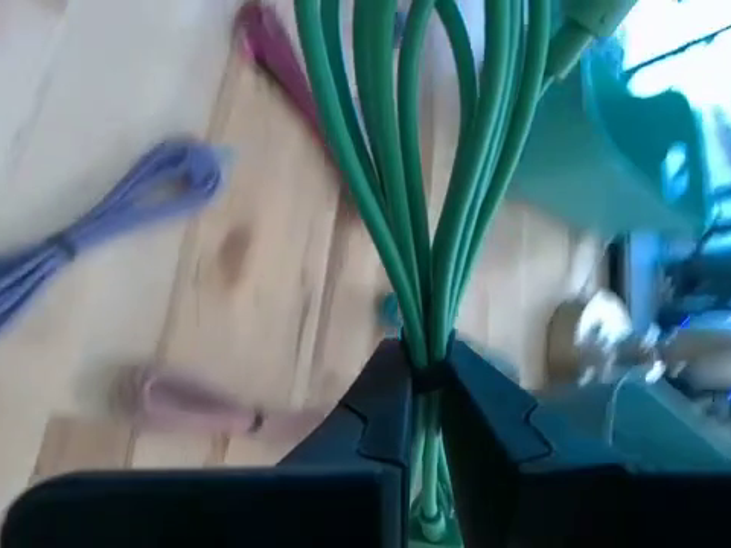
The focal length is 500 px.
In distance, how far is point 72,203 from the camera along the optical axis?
243mm

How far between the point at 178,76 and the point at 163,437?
0.659ft

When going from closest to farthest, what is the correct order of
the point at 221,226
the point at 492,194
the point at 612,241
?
the point at 492,194, the point at 221,226, the point at 612,241

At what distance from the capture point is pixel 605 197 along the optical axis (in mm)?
452

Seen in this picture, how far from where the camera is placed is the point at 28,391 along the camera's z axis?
0.728 ft

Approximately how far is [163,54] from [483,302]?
310 millimetres

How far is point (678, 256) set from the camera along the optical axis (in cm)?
280.8

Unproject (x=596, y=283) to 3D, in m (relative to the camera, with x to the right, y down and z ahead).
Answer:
(0.278, 0.012, 0.579)

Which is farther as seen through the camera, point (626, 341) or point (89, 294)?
point (626, 341)

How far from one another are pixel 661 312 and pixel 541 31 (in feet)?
10.34

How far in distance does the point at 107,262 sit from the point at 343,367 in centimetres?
15.8

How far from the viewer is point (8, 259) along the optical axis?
0.22m

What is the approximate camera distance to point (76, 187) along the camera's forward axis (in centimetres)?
24.6

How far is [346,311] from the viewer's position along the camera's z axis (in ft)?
1.12

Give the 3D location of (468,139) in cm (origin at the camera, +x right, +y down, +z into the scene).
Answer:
(1.8, -2.3, 8.5)

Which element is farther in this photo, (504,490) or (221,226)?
(221,226)

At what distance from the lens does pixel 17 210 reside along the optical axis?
0.23 metres

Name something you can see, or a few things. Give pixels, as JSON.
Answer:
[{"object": "green cable", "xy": [418, 181]}]
